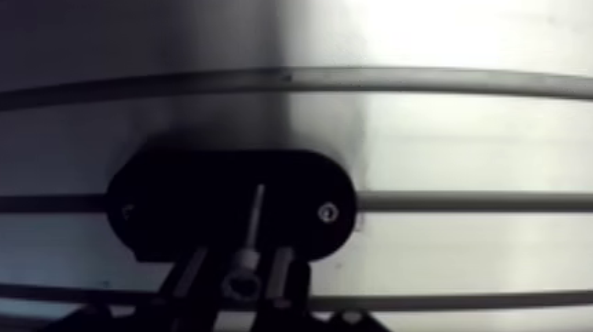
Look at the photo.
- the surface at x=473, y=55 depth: 7.4 inches
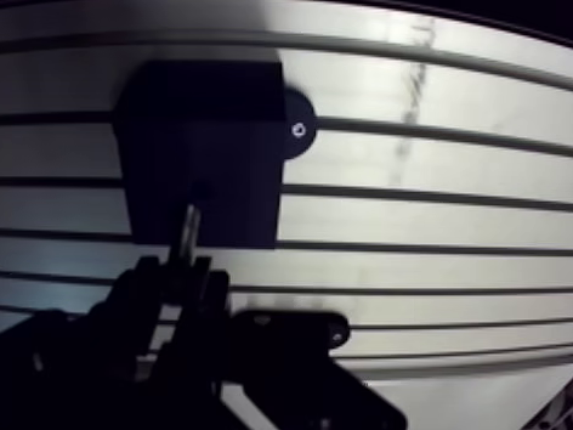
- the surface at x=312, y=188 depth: 12.1 inches
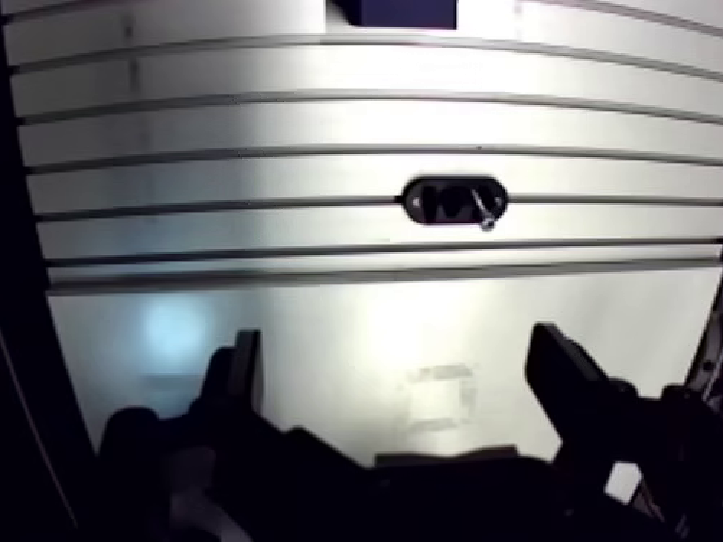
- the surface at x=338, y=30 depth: 17.5 inches
